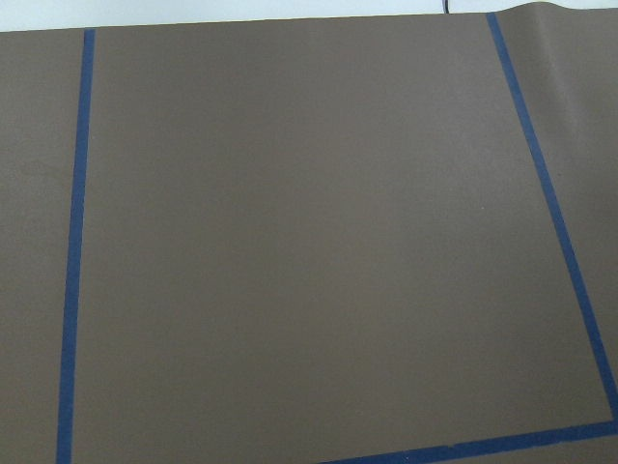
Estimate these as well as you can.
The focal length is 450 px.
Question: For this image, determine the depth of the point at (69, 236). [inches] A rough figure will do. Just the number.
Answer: 14

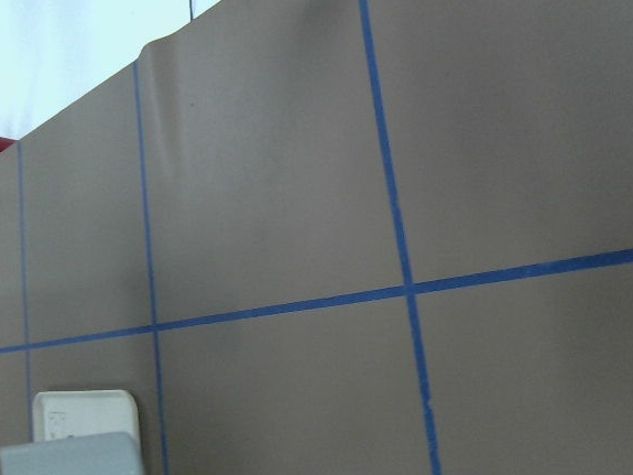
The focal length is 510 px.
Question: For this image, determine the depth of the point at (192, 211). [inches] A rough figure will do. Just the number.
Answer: 27

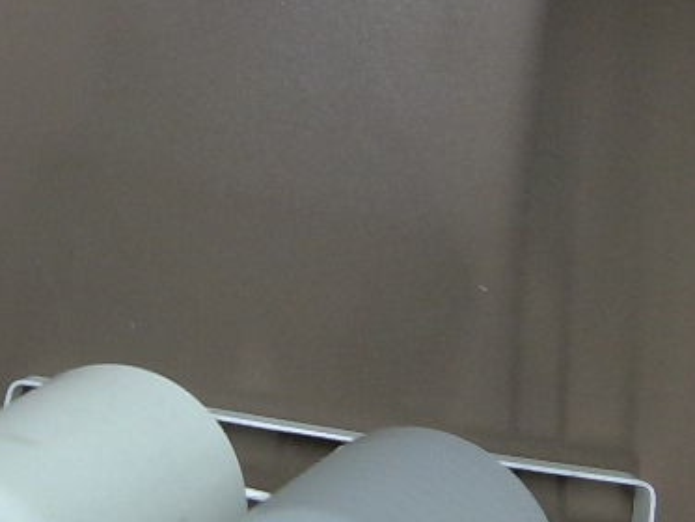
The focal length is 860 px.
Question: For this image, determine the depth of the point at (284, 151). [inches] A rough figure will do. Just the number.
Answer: 13

